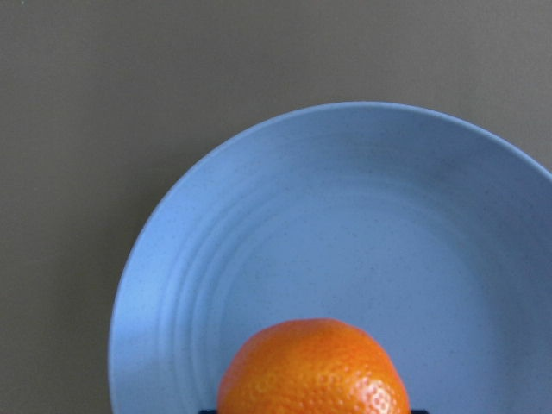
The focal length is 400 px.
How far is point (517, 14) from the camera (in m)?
0.20
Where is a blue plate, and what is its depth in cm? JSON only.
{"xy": [393, 220], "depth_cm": 19.7}
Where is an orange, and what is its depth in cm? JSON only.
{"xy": [304, 366], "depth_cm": 12.1}
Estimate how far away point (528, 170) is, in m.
0.16
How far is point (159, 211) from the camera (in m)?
0.19
